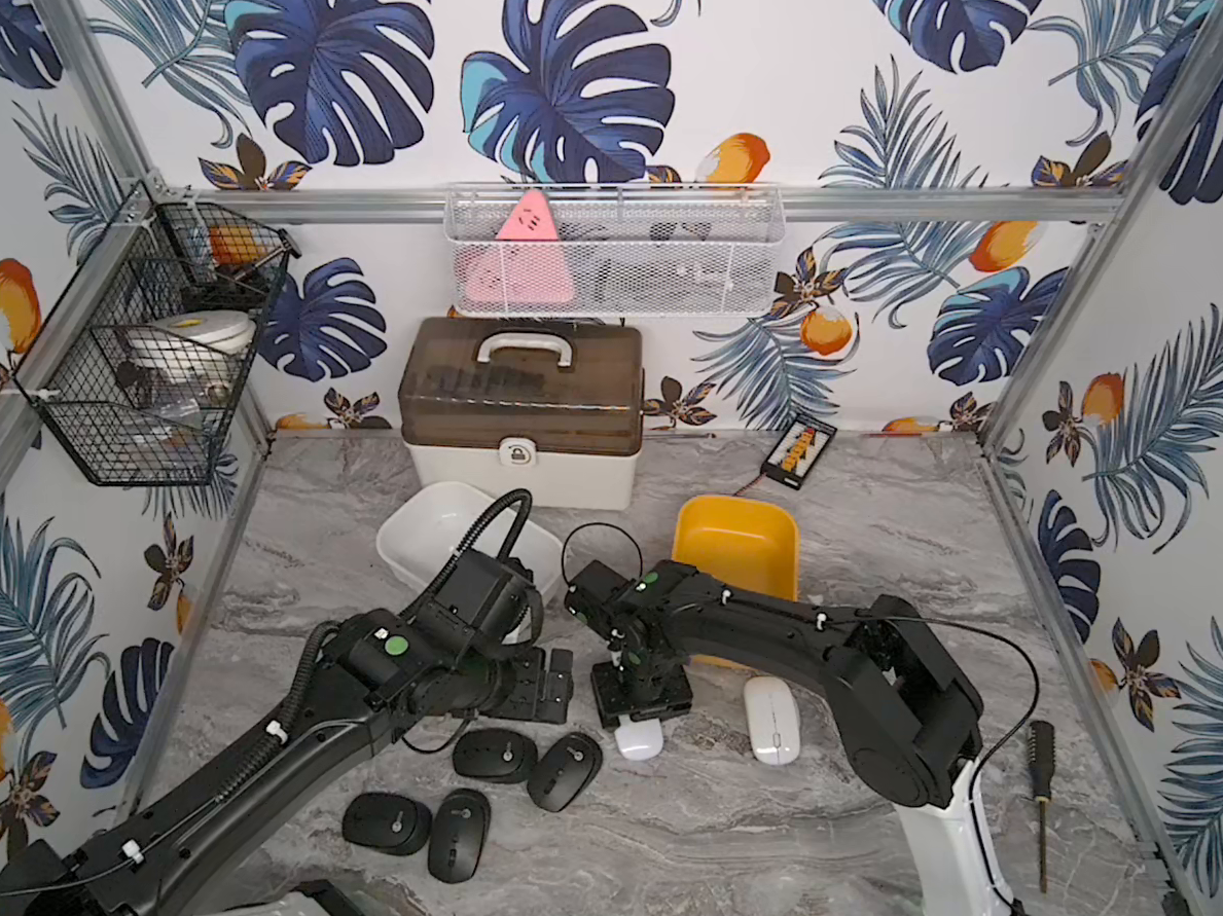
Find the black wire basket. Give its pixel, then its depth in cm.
(139, 379), 95.7 cm
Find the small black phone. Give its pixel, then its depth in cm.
(800, 448), 119.9 cm
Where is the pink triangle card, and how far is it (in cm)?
(525, 266), 88.5 cm
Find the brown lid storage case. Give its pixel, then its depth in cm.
(524, 410), 98.4 cm
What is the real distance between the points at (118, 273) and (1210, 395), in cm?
119.9
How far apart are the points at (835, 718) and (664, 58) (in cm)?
70.5
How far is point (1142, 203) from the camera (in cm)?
92.4
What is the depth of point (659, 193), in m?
0.95
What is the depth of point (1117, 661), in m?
0.98
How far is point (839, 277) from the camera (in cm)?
104.9
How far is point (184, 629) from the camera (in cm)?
105.3
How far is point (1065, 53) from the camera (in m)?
0.83
